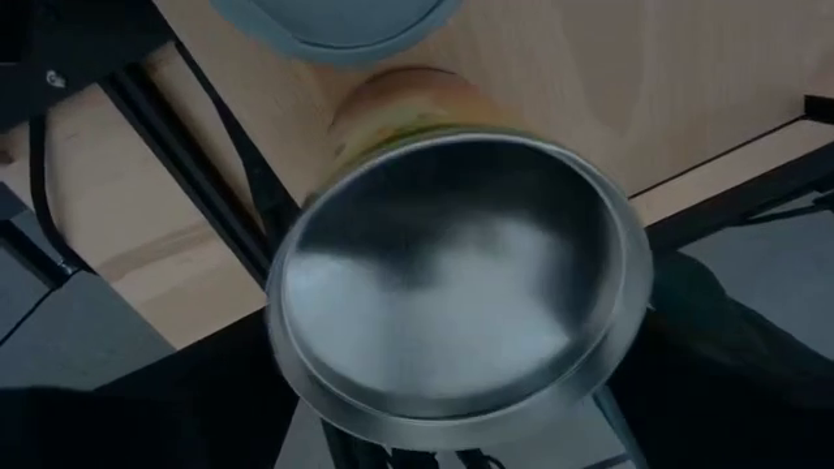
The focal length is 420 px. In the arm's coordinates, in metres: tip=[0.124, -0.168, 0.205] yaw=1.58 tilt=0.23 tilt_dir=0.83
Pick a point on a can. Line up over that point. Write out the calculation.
Can: at (456, 279)
Going straight down, the gripper lands at: (458, 311)
Offset right in the image ≈ -0.005 m
Offset up in the image ≈ 0.019 m
Image right, in the arm's axes = (cos(yaw), sin(yaw)) = (cos(1.58), sin(1.58)) = (-0.009, 1.000)
Image up, in the arm's axes = (-sin(yaw), cos(yaw)) = (-1.000, -0.009)
Move = offset right × image right + offset up × image up = -0.005 × (-0.009, 1.000) + 0.019 × (-1.000, -0.009) = (-0.019, -0.005) m
Target = tip + move = (0.124, -0.168) + (-0.019, -0.005) = (0.105, -0.173) m
Length of the move = √((-0.019)² + (-0.005)²) = 0.01965 m
Lined up to begin with (within 0.02 m)? 0.01965 < 0.02, so yes
